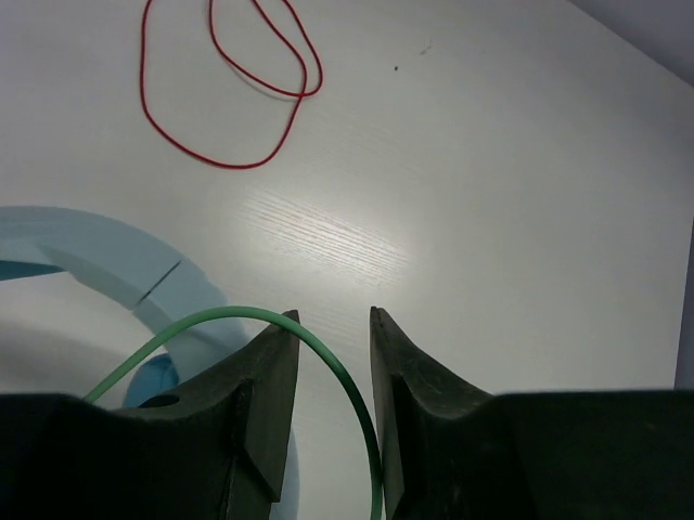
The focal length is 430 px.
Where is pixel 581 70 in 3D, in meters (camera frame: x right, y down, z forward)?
(0.304, -0.251, 0.554)

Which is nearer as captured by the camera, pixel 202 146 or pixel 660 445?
pixel 660 445

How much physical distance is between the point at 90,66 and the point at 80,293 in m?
0.19

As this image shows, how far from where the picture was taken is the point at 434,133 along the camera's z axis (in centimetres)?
46.0

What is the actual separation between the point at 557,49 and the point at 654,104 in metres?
0.18

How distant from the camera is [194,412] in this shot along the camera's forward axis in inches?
2.45

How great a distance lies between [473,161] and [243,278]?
0.28 meters

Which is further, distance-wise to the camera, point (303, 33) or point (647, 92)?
point (647, 92)

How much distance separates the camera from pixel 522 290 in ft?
1.55

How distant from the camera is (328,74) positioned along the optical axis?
426mm

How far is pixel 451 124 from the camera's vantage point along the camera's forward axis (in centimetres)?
47.0

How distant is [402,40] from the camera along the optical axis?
46.3cm

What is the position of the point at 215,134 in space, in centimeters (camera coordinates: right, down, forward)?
(-11.9, -11.4, 38.0)

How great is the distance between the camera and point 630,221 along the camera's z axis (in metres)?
0.55

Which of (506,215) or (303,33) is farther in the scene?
(506,215)

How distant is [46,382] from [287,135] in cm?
28.2

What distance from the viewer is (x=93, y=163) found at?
344 mm

